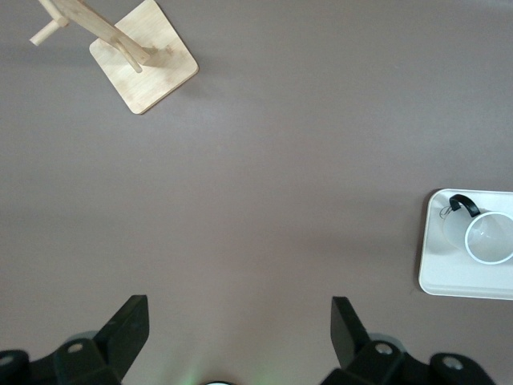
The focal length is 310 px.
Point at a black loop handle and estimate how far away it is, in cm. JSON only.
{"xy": [458, 198], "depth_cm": 56.4}
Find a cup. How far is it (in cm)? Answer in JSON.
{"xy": [482, 233], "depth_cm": 59.6}
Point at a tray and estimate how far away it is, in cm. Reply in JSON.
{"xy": [450, 272], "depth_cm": 63.1}
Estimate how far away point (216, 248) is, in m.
0.655
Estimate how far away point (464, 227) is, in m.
0.554
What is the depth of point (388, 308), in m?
0.653
